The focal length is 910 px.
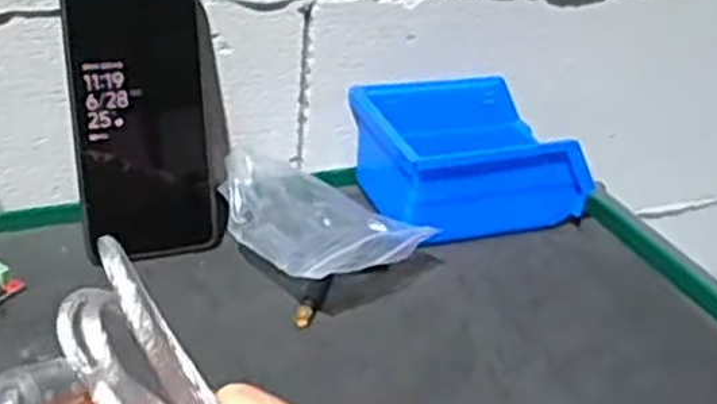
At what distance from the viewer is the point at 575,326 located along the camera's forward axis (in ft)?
1.718

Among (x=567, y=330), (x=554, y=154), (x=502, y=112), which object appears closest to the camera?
(x=567, y=330)

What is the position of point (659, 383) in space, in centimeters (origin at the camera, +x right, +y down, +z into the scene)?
(15.9, 9.6, 48.2)

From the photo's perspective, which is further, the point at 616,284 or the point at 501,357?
the point at 616,284

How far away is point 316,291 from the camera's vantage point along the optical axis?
1.704 ft

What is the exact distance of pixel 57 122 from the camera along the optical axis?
1.787ft

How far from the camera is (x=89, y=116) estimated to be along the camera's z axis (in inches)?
20.30

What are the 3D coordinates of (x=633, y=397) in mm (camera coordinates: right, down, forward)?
(143, 102, 473)

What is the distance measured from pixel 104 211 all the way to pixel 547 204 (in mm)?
401

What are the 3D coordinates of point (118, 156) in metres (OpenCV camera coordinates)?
(-0.209, -0.040, 0.790)

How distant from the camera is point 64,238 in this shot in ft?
1.825

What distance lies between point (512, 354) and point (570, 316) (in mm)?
55

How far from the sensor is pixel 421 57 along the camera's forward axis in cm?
122.3

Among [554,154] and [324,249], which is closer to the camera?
[324,249]

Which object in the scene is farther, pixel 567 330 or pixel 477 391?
pixel 567 330

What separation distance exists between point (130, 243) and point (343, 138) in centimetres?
27.1

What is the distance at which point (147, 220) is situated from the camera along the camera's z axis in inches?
31.89

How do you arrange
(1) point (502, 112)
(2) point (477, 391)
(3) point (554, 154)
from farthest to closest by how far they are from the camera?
(1) point (502, 112)
(3) point (554, 154)
(2) point (477, 391)

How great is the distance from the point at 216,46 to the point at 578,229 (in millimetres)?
269

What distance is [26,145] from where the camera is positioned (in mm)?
546

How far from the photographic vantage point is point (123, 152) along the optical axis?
0.789 m

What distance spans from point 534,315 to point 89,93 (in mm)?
284

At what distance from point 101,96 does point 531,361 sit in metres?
0.281
